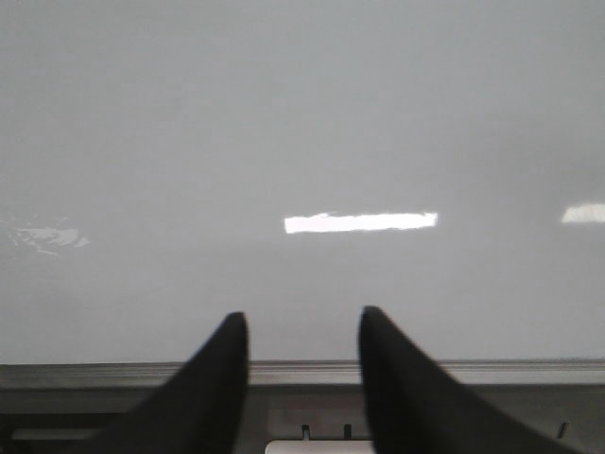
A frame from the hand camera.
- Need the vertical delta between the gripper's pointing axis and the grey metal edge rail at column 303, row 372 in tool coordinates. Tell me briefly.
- Estimate: 166 millimeters down.
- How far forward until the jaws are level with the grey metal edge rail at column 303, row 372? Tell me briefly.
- Estimated 194 millimeters.
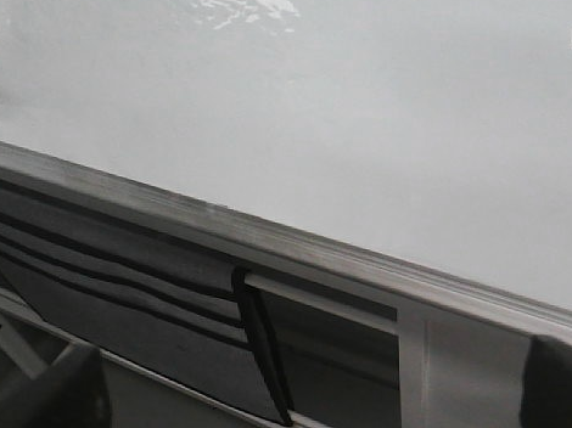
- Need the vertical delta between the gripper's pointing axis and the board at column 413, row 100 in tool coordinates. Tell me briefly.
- Estimate: 23 millimeters up.
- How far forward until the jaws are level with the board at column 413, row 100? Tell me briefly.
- Estimated 205 millimeters.
